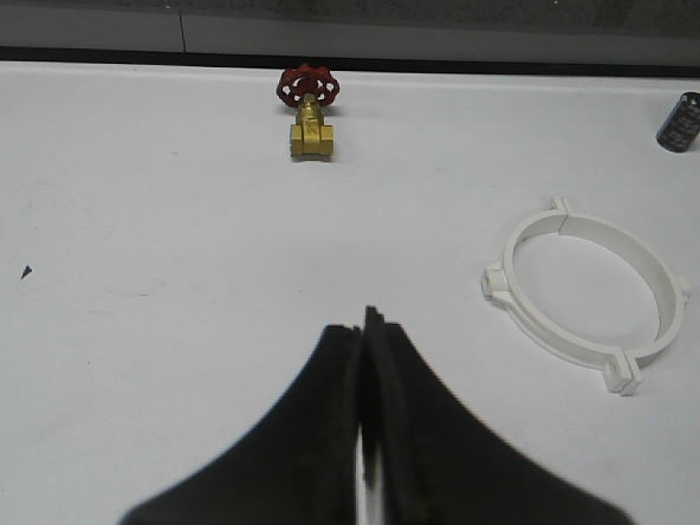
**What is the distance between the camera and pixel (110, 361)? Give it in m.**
About 0.349 metres

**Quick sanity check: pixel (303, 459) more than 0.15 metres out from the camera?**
No

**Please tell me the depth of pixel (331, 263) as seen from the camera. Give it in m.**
About 0.405 metres

